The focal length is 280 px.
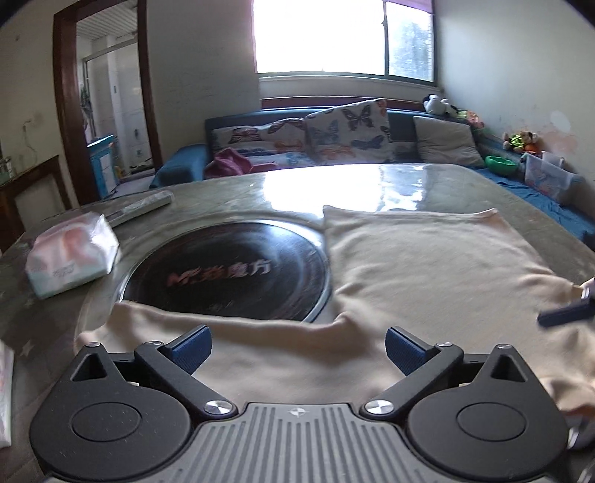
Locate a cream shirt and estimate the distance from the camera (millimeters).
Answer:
(428,260), 277 millimeters

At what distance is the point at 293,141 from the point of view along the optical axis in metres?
1.716

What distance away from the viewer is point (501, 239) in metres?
0.308

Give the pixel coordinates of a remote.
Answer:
(141, 206)

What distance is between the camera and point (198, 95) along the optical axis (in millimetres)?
1615

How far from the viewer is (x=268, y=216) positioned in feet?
1.298

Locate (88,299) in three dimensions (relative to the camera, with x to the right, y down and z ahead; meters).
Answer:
(-0.245, 0.044, 0.250)

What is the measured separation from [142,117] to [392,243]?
4.400 metres

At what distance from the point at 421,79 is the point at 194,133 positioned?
8.480ft

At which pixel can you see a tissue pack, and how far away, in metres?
[71, 256], 0.246 metres

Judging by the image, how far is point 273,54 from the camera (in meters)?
2.128

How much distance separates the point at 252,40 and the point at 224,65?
27.6 centimetres

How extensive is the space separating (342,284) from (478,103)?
2946 millimetres

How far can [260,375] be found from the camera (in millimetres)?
186

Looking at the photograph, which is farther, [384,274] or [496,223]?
[496,223]

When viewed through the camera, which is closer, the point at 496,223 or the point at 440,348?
the point at 440,348

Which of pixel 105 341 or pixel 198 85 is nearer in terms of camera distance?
pixel 105 341

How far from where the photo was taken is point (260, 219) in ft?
1.274

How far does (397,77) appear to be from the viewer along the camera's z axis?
2.395 metres

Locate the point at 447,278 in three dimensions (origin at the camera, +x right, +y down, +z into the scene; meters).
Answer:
(0.150, 0.017, 0.252)

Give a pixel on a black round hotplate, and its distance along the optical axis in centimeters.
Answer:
[231, 275], 28.6 centimeters
